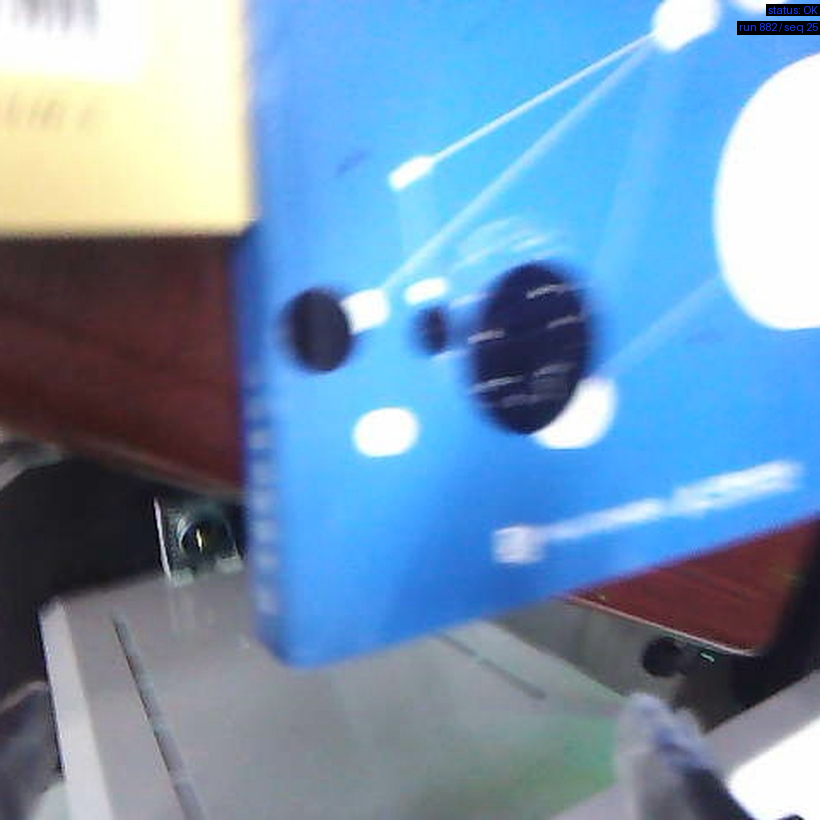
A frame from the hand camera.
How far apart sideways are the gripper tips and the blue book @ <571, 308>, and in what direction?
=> 37 mm to the right
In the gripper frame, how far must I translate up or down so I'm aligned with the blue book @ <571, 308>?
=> 28 mm up
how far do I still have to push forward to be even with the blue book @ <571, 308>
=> Roughly 68 mm
